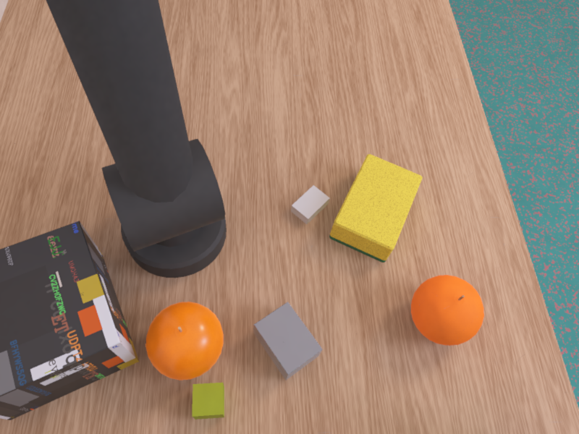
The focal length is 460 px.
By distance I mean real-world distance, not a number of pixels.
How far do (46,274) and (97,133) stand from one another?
24.9 cm

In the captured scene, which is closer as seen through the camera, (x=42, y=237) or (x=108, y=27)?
(x=108, y=27)

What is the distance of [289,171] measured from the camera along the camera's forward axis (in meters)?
0.61

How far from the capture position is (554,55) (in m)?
1.72

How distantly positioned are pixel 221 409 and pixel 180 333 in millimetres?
84

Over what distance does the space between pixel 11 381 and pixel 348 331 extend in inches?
12.79

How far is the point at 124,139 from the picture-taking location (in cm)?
36.6

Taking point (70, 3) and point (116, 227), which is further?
point (116, 227)

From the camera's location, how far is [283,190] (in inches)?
23.57

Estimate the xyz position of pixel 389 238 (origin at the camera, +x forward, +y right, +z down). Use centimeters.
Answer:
(53.1, 11.5, 2.4)

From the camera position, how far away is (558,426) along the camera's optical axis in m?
0.48

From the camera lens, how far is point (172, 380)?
47.8 cm

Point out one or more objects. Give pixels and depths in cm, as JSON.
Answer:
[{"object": "block", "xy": [310, 205], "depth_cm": 57.4}, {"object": "sponge", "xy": [375, 208], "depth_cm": 54.8}]

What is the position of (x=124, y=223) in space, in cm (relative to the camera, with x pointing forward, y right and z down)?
(42.9, -15.2, 0.6)

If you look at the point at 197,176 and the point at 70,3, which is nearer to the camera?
the point at 70,3

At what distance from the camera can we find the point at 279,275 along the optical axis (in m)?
0.54

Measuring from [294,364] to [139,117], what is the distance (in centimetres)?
27.6

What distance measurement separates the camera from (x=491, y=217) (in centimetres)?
60.3
